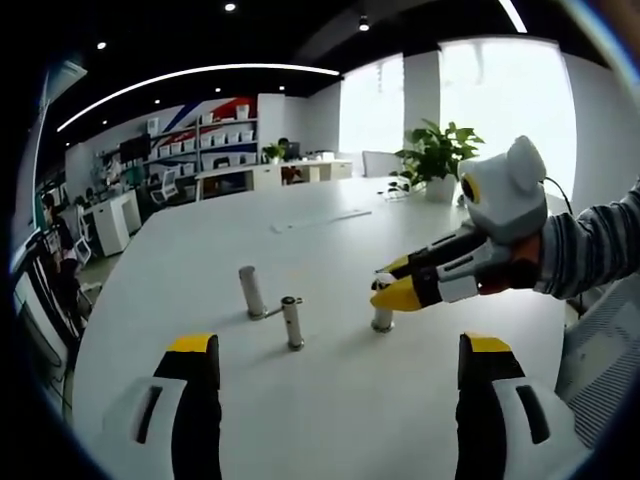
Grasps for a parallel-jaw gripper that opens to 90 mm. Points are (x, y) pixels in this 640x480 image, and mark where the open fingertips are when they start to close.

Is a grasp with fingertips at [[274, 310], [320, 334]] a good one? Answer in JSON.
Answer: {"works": true}

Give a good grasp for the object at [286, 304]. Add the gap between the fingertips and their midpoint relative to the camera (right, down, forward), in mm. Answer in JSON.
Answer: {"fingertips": [[274, 327], [310, 322]], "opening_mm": 35, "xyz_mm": [-39, 76, 188]}

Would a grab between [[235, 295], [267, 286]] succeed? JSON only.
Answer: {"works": true}

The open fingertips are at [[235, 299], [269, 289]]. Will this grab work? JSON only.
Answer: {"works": true}

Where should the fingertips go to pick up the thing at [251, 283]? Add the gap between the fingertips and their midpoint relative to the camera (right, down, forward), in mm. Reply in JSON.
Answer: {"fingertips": [[244, 300], [261, 284]], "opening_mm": 34, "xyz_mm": [-92, 55, 227]}

